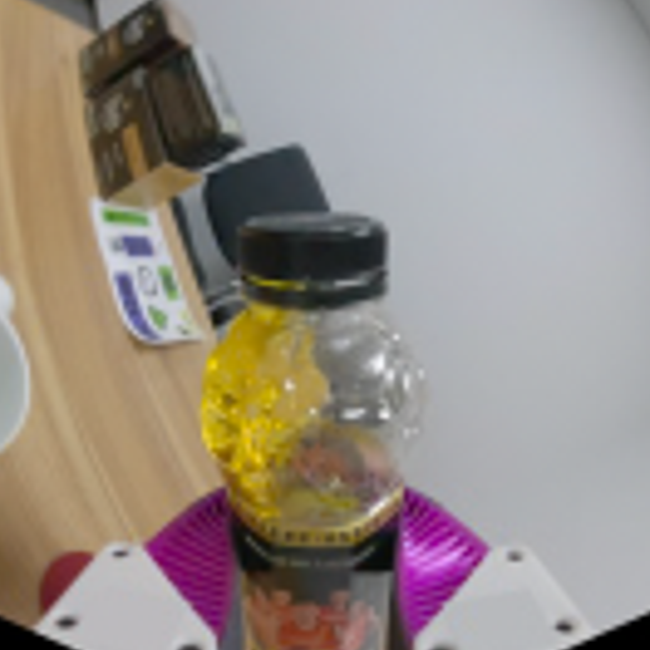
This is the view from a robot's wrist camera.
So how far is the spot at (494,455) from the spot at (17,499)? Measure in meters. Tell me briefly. My estimate is 1.79 m.
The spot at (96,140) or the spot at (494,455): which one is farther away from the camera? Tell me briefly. I'd go with the spot at (494,455).
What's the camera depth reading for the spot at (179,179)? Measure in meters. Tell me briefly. Its depth is about 0.49 m.
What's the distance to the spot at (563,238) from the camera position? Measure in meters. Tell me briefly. 1.49 m.
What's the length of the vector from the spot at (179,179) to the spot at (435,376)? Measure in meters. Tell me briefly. Estimated: 1.40 m.
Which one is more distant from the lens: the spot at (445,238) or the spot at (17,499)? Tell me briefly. The spot at (445,238), I'd say.
